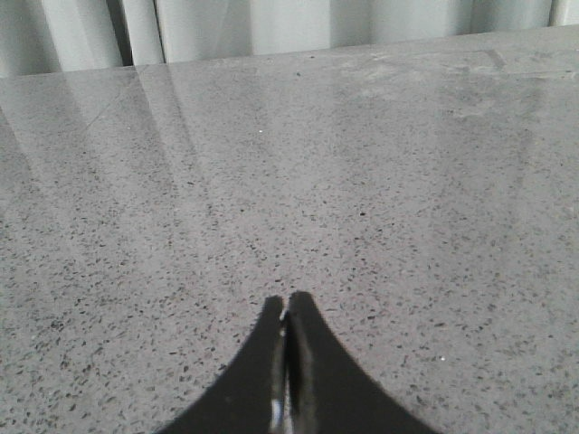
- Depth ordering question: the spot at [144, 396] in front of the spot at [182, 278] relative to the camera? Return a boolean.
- true
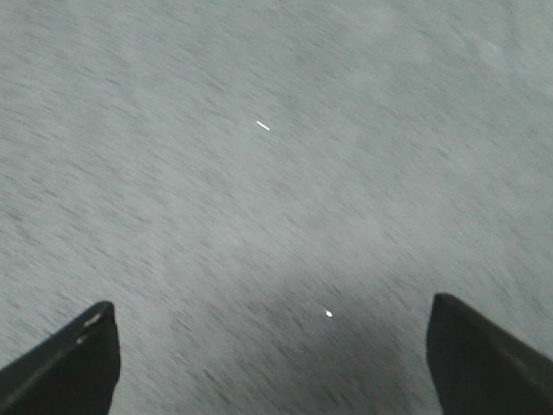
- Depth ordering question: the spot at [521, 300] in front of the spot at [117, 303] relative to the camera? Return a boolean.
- false
